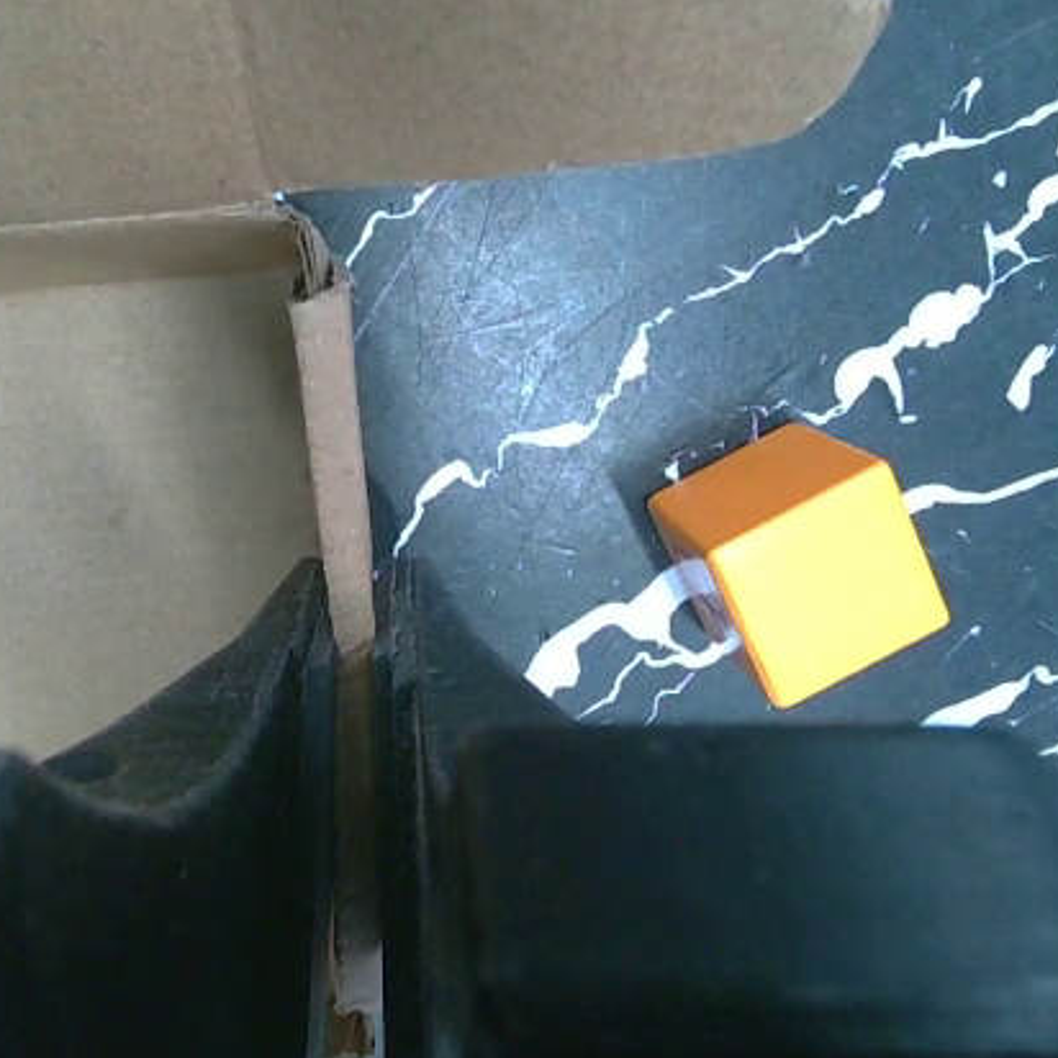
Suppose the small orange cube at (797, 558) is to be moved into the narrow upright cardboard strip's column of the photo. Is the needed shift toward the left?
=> yes
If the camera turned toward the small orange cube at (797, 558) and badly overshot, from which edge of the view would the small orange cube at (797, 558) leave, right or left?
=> left
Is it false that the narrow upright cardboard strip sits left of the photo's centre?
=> no
